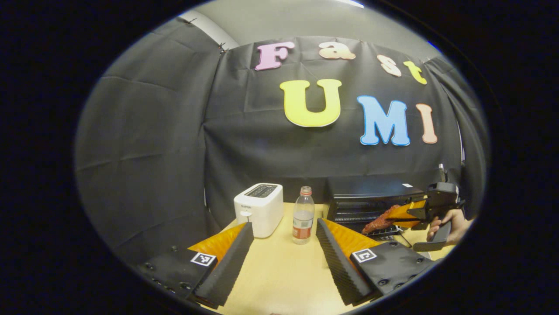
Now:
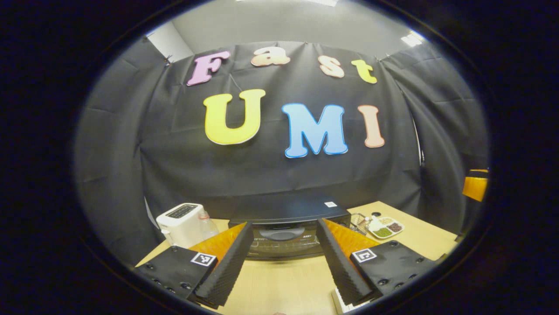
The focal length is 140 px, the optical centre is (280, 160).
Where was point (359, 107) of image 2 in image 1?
[417, 105]
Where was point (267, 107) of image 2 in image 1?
[344, 96]
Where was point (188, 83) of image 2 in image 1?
[257, 68]
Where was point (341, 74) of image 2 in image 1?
[399, 73]
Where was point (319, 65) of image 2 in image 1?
[379, 63]
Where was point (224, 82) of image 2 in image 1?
[297, 70]
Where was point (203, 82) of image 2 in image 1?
[273, 67]
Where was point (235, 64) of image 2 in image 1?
[302, 54]
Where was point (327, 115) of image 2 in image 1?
[394, 109]
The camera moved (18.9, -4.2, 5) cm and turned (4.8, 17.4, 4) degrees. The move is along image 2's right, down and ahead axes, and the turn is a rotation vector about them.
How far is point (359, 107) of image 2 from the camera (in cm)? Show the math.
Same point in image 1: (417, 105)
Lens distortion: too large to triangulate
Depth by eye ≈ 75.9 cm
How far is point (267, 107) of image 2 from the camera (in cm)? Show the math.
Same point in image 1: (344, 96)
Lens distortion: too large to triangulate
Depth by eye ≈ 71.6 cm
